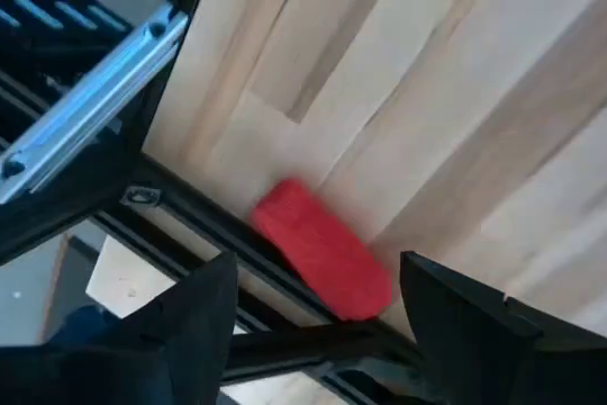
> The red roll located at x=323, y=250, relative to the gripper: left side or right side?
right
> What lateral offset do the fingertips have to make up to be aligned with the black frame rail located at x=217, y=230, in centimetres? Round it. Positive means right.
-6
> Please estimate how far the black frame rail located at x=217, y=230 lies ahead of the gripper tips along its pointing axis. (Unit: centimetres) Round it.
15
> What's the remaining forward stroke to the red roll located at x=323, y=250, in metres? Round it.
0.11
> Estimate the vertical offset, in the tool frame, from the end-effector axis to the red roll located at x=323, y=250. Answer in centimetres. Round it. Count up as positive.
-5
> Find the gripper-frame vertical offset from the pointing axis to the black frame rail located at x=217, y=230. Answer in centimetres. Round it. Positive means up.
-6
